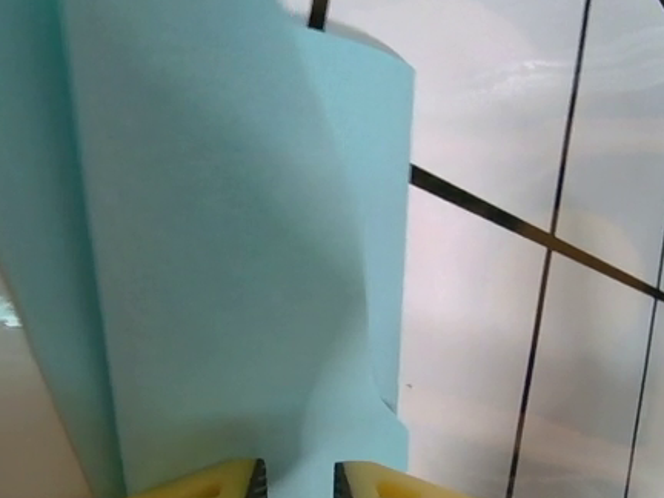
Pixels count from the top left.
1. What's the distance from my viewpoint to the point at x=555, y=457? (Unit: centimeters) Digits only.
18.6
2. Determine the distance from the point at x=555, y=457 to the point at x=441, y=277. (Unit: centimeters) Digits only.
8.8
3. What's the depth to the point at x=119, y=123? (Unit: centimeters) Digits only.
7.7
4. Estimate the distance between the camera and the point at x=136, y=357. (Unit: centimeters) Digits only.
8.1
5. Range to the point at x=527, y=323? (Unit: centimeters) Digits only.
16.6
6. Does the point at x=468, y=345 fall at a range of less than 20 cm from the camera? (yes/no)
yes
7. Which of the point at x=320, y=265 and the point at x=441, y=277 is at the greater distance from the camera?
point at x=441, y=277
